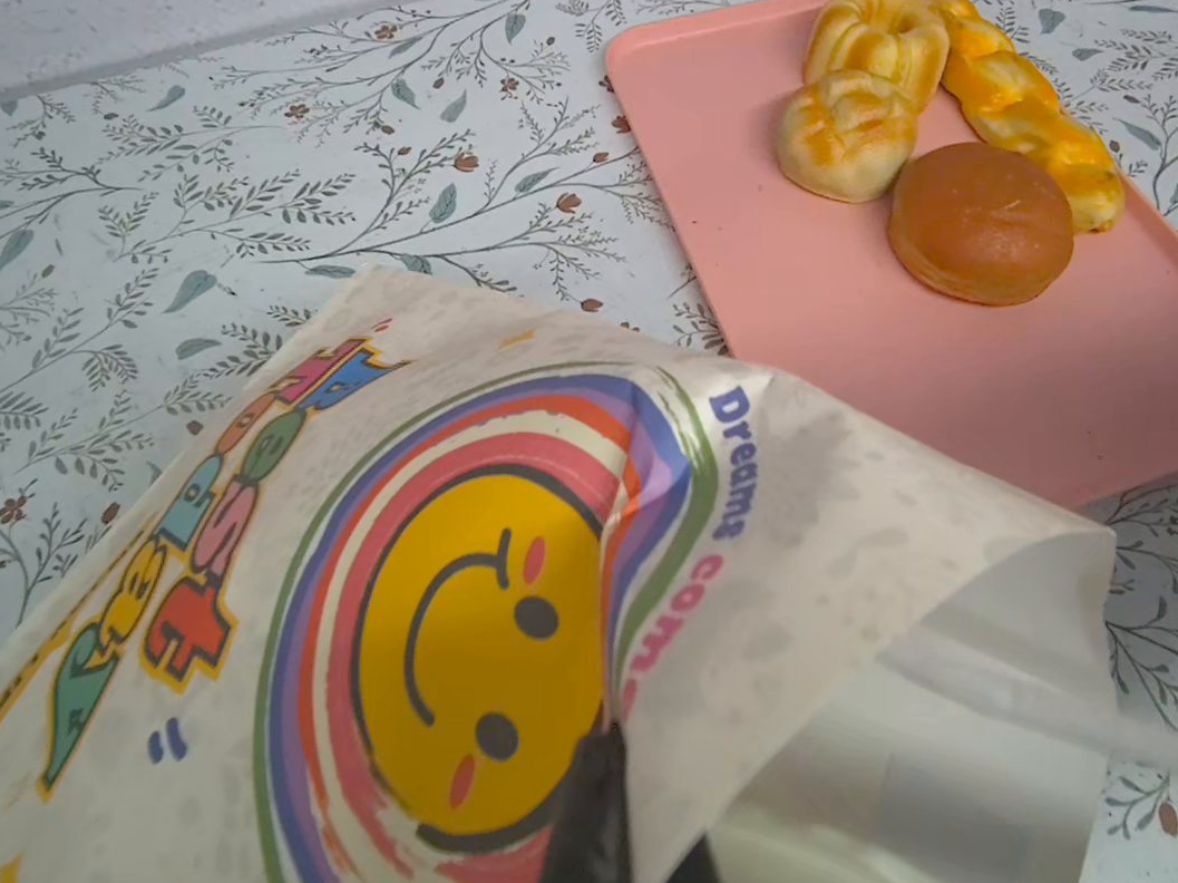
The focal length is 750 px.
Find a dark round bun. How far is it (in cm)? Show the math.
Position in the image: (981, 219)
Endpoints: (959, 298), (1004, 150)
Size in pixels = √((1004 - 959)² + (298 - 150)²) = 155 px
Real size ≈ 8.3 cm
Distance from the camera = focal length × real size / size in pixels = 750 × 8.3 / 155 = 40.2 cm
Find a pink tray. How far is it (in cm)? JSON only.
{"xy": [1084, 390], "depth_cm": 38.7}
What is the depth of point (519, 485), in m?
0.127
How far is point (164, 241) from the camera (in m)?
0.446
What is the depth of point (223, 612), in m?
0.152
